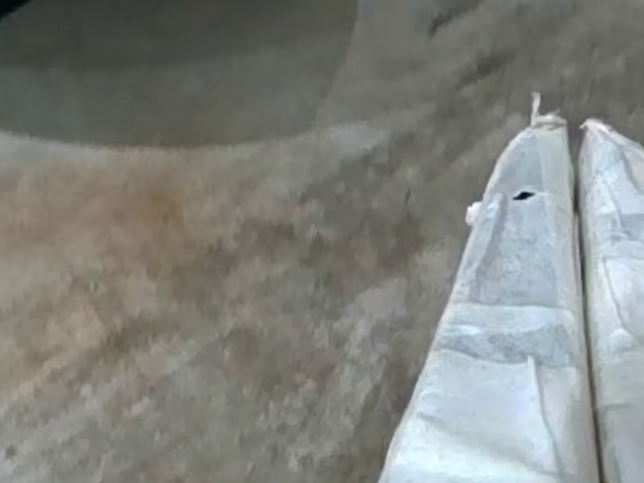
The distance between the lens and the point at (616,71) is 1.078m.
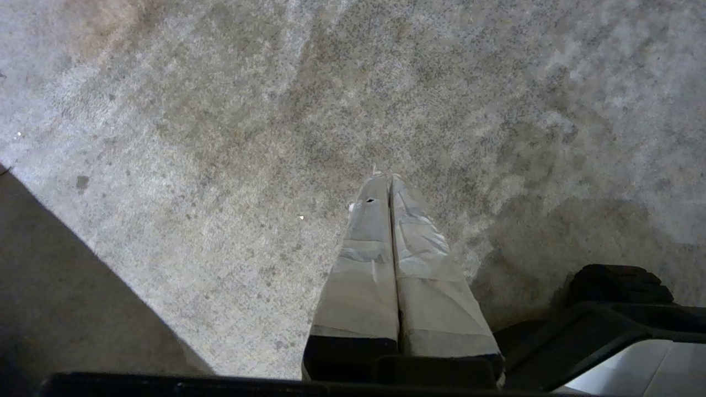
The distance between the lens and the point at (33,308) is 0.572m.
